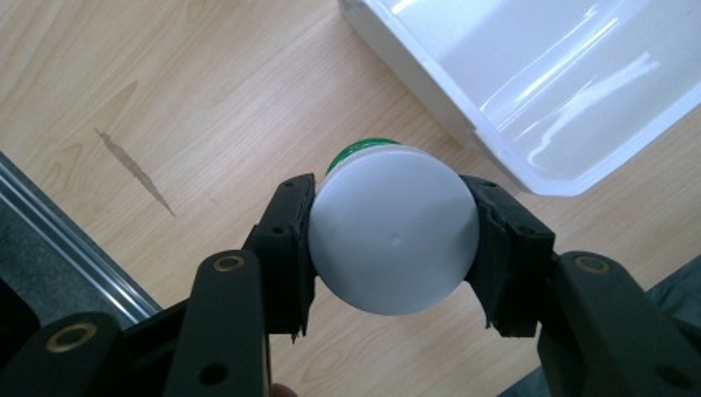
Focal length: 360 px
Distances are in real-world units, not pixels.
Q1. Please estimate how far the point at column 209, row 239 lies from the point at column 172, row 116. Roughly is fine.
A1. 10 cm

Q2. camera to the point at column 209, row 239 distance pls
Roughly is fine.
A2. 30 cm

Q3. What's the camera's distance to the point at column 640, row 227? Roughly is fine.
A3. 28 cm

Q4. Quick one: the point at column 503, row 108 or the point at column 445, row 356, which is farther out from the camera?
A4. the point at column 445, row 356

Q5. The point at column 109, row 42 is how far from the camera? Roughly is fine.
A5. 28 cm

